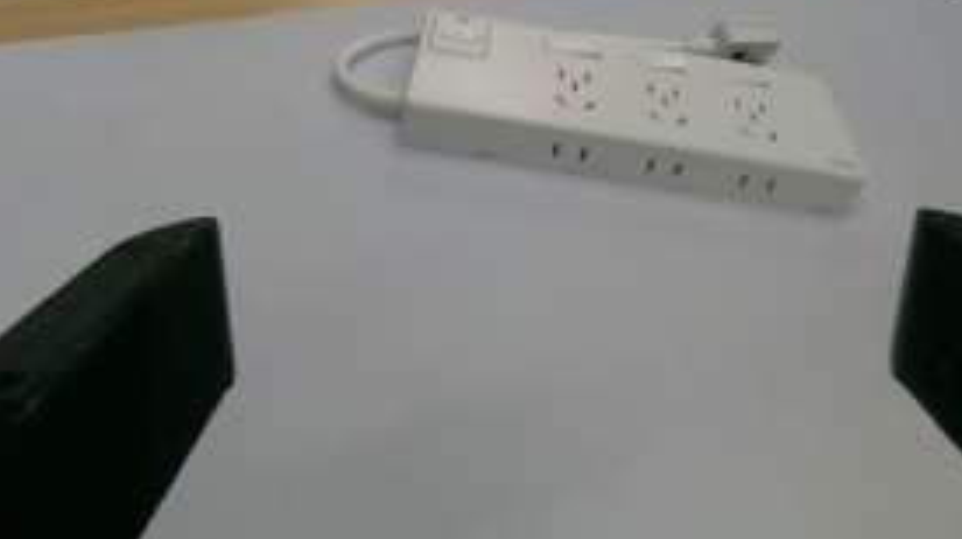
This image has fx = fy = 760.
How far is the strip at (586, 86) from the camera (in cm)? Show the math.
Actual span ≈ 25.1 cm
Endpoints: (343, 52), (842, 123)
Apparent span = √((842 − 343)² + (123 − 52)²) = 504 px
Depth = focal length × actual span / apparent span = 760 × 25.1 / 504 = 37.8 cm
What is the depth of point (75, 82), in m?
0.347
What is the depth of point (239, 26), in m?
0.402
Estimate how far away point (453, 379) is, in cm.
25.7
